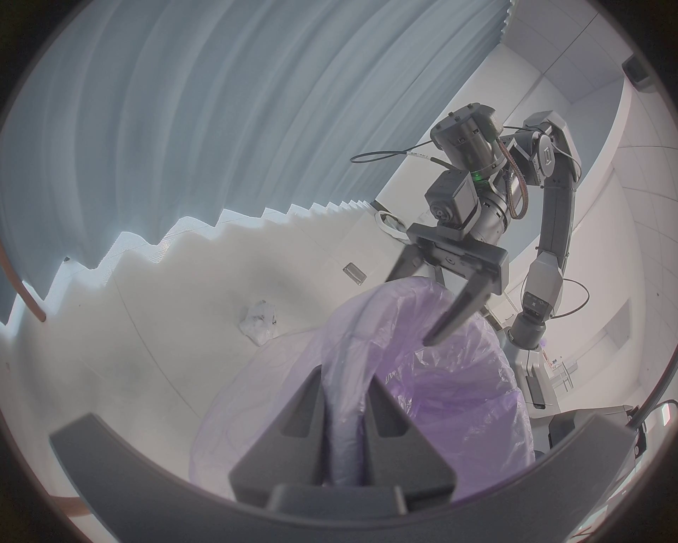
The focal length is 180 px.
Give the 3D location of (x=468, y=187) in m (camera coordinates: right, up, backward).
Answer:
(0.122, 0.080, -0.140)

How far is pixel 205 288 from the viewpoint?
445mm

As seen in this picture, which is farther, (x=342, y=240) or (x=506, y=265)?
(x=342, y=240)

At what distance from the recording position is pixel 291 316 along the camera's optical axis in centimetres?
56.9

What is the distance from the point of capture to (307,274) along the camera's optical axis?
74.3 centimetres

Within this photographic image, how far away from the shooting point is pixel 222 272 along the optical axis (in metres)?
0.512

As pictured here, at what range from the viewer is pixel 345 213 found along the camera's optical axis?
140.1 cm

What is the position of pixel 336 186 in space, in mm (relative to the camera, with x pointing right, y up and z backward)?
(-14, 547, -1111)

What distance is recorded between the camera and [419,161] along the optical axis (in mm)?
1623

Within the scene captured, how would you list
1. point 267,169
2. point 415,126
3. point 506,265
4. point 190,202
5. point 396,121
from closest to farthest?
point 506,265 < point 190,202 < point 267,169 < point 396,121 < point 415,126

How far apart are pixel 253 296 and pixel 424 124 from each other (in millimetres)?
1882

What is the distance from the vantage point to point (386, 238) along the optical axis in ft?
5.049

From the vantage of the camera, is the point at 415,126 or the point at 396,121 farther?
the point at 415,126

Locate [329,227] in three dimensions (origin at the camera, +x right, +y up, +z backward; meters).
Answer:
(-0.055, 0.274, -1.107)

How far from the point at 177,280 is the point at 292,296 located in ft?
1.195

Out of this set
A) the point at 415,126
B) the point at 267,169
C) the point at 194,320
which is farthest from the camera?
the point at 415,126

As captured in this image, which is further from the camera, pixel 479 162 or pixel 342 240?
pixel 342 240

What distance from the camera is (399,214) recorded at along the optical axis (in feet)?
6.345

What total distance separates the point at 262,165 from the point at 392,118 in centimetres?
87.5

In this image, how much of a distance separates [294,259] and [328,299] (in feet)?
0.729

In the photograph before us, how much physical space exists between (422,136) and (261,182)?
173.2cm

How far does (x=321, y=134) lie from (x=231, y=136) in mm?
390

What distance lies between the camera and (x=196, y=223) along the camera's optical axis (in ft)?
1.817
